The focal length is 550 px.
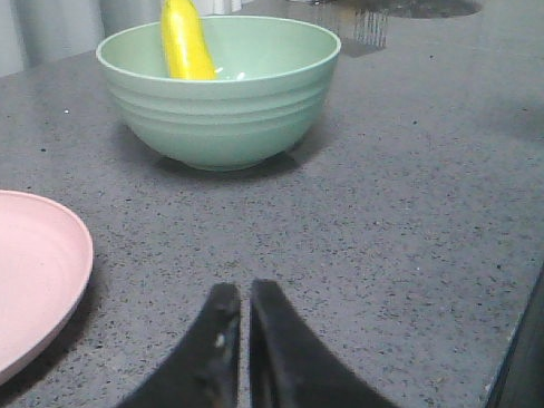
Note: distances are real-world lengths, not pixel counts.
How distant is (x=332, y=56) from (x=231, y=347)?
0.344 m

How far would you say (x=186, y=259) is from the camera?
14.16 inches

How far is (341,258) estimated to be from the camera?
0.363 metres

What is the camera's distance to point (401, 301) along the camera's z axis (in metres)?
0.328

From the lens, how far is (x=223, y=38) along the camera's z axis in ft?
1.744

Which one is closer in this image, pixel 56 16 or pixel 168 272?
pixel 168 272

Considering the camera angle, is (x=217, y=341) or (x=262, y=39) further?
(x=262, y=39)

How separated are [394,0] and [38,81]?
73.5cm

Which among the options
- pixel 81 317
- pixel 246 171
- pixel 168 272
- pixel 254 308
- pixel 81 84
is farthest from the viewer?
pixel 81 84

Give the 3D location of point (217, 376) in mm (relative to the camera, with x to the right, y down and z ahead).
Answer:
(-7, 23, 75)

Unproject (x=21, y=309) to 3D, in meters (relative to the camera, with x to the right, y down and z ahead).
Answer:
(-0.143, 0.060, 0.310)

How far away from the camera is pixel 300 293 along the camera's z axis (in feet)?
1.089

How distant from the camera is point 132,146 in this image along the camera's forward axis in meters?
0.507

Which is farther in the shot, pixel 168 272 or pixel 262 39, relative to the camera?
pixel 262 39

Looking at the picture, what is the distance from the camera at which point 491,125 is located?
0.560 meters

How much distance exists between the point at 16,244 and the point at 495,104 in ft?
1.634

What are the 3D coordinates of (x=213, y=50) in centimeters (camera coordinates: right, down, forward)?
(-5.7, -15.0, 53.3)

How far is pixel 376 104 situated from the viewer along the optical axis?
61.1 centimetres

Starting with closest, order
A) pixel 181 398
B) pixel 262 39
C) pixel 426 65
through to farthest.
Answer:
pixel 181 398
pixel 262 39
pixel 426 65

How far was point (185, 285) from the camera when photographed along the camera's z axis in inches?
13.25

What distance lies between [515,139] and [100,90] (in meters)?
0.451

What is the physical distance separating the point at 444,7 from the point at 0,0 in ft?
2.550
